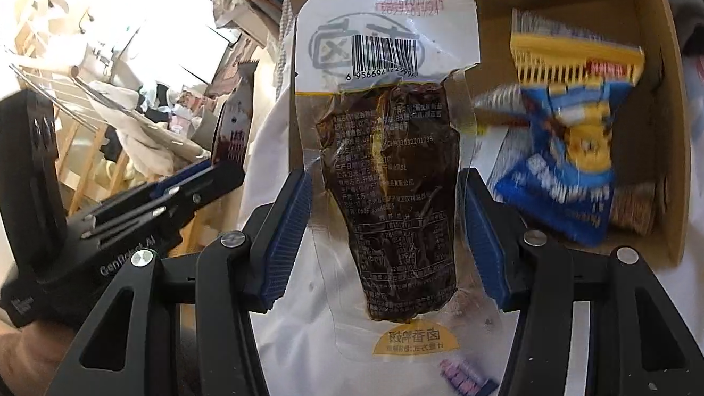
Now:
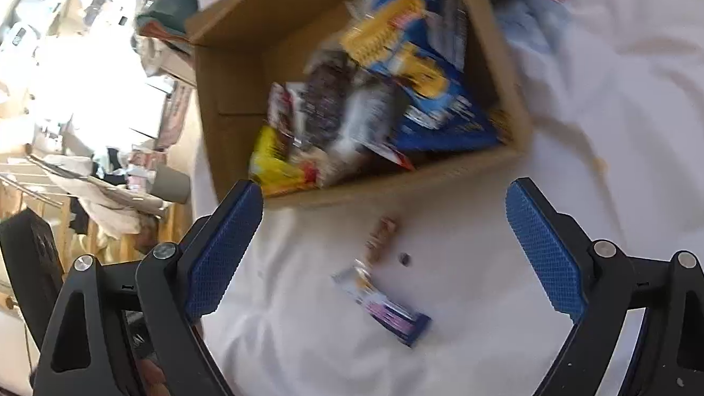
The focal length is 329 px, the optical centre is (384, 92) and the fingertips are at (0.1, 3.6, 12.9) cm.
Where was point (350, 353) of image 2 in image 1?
out of view
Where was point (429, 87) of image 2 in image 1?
[582, 156]
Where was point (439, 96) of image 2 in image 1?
[590, 173]
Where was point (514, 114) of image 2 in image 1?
[684, 218]
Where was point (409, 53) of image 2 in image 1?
[598, 113]
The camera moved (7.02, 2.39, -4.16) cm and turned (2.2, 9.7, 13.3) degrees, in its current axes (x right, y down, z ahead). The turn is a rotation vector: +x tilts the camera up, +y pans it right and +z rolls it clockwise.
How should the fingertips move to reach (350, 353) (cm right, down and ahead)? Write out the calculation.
In image 1: out of view, so can't triangulate
Depth by eye ≈ 22.4 cm
Right of the camera ≈ -3.0 cm
Down from the camera ≈ 23.3 cm
From the fingertips = (right, down, depth) - fingertips = (-3.0, 23.3, 22.4) - (0.1, 3.6, 12.9) = (-3.1, 19.7, 9.5) cm
Between the fingers? no
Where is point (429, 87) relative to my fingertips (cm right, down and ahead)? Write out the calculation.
In image 1: (582, 156)
Lens distortion: too large to triangulate
Depth by eye ≈ 21.2 cm
Right of the camera = (x - centre x) · depth / focal length = (429 - 384) · 21.2 / 329 = 2.9 cm
Down from the camera = (y - centre y) · depth / focal length = (87 - 92) · 21.2 / 329 = -0.3 cm
From the fingertips = (right, down, depth) - fingertips = (2.9, -0.3, 21.2) - (0.1, 3.6, 12.9) = (2.8, -3.9, 8.3) cm
Between the fingers? no
